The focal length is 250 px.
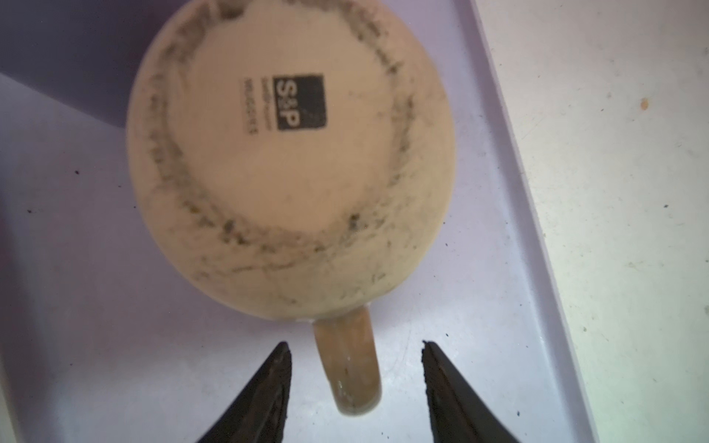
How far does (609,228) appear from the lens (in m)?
0.16

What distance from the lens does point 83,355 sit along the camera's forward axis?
0.406 ft

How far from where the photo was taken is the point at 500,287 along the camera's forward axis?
146mm

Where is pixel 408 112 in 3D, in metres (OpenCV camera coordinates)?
(0.012, -0.022, 0.056)

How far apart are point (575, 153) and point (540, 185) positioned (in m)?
0.03

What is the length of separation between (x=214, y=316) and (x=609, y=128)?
0.26 m

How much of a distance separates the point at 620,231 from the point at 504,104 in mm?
108

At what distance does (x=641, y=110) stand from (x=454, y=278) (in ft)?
0.54

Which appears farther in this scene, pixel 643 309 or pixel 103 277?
pixel 643 309

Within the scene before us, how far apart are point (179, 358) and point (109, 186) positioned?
0.09 metres

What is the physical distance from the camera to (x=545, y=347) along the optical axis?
147 millimetres

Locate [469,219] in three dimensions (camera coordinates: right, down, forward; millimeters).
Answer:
(66, 1, 145)

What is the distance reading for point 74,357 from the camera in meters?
0.12

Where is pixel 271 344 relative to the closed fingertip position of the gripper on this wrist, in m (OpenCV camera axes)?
(-0.045, 0.013, 0.040)

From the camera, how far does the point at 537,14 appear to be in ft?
0.52

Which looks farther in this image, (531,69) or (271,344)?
(531,69)

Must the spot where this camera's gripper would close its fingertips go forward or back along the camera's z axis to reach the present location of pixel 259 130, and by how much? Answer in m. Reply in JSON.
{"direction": "back", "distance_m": 0.040}

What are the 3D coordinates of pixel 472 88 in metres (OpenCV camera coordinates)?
(0.069, -0.072, 0.147)

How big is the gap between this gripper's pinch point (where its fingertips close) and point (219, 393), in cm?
8.8

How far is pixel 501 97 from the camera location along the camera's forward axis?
14.7cm

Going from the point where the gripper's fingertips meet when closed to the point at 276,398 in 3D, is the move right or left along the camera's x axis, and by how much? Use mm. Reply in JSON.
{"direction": "left", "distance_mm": 25}

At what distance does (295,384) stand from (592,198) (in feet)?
0.68

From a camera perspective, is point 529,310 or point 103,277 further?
point 529,310

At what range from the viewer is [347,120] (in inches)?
2.14

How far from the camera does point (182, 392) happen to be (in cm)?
12.8
